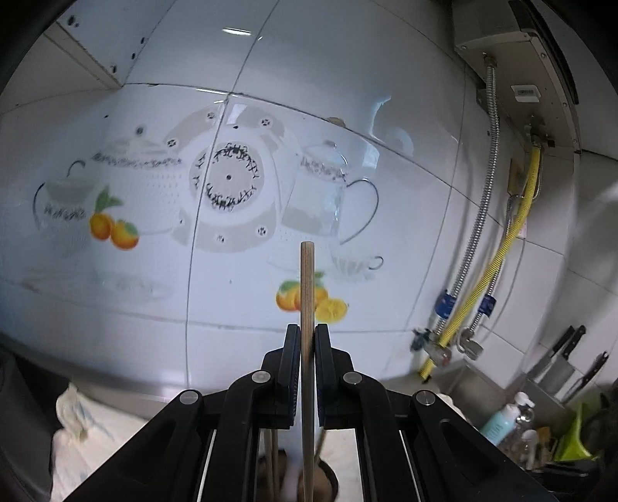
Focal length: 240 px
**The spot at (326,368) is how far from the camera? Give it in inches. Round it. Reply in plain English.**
In camera coordinates, the spot at (326,368) has a depth of 3in.

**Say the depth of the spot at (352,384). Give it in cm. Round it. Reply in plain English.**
The range from the camera to the spot at (352,384) is 8cm.

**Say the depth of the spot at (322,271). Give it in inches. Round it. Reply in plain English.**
The camera sees the spot at (322,271) at a depth of 11in.

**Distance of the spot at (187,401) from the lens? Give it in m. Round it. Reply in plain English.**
The spot at (187,401) lies at roughly 0.06m from the camera.

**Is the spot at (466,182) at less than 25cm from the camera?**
Nope

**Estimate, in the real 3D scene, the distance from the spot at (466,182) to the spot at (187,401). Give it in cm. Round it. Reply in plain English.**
The Euclidean distance from the spot at (466,182) to the spot at (187,401) measures 44cm.

